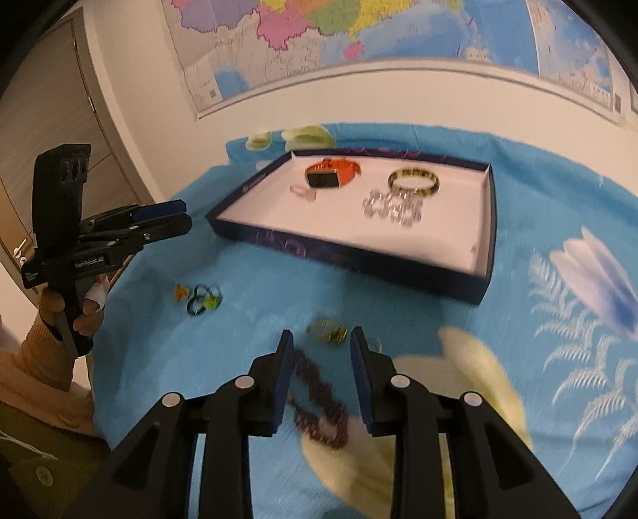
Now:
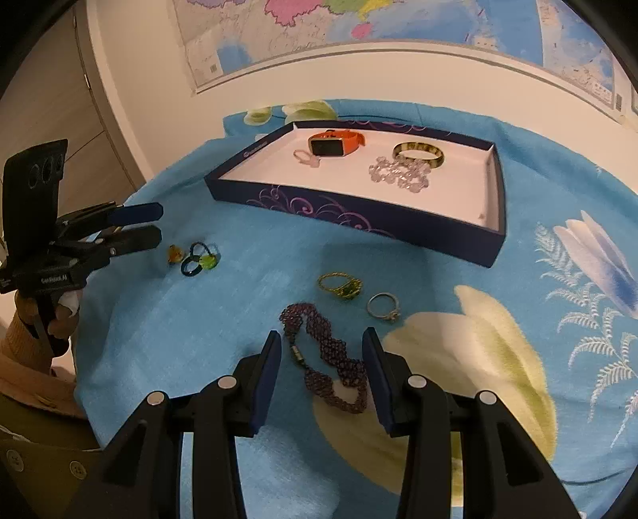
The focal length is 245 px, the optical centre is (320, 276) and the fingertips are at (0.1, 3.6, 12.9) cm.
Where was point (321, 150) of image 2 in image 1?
[317, 181]
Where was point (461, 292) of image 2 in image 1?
[445, 334]
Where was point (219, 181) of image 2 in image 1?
[218, 221]
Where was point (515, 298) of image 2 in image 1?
[501, 336]
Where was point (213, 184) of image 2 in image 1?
[213, 222]
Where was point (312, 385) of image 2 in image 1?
[301, 422]
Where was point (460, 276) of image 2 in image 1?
[446, 317]
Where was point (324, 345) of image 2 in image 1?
[312, 388]
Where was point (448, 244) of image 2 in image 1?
[436, 284]
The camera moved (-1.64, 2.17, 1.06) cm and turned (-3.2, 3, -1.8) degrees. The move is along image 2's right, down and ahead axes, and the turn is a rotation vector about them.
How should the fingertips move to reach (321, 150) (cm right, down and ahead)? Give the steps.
Match in image 1: (317, 181)
Lens distortion: too large to triangulate
Depth by eye ~ 27.2 cm
Right of the camera ~ 0.1 cm
Down from the camera ~ -15.4 cm
Offset = (right, down, depth) - fingertips = (0.1, -15.4, 27.2) - (0.1, 3.6, 12.9) = (0.0, -19.0, 14.3) cm
Between the fingers? no
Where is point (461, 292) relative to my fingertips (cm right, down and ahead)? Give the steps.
Match in image 1: (445, 334)
Lens distortion: too large to triangulate
Depth by eye ~ 13.4 cm
Right of the camera ~ 8.8 cm
Down from the camera ~ 1.0 cm
Offset = (right, down, depth) - fingertips = (8.8, 1.0, 13.4) - (0.1, 3.6, 12.9) = (8.7, -2.6, 0.5) cm
Between the fingers? no
